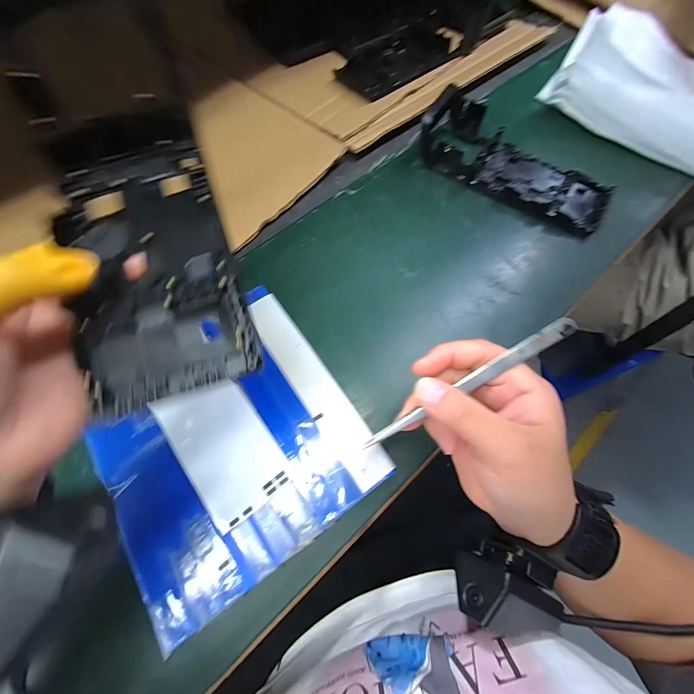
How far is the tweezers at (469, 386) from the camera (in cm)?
16.6
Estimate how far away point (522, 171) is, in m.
0.295
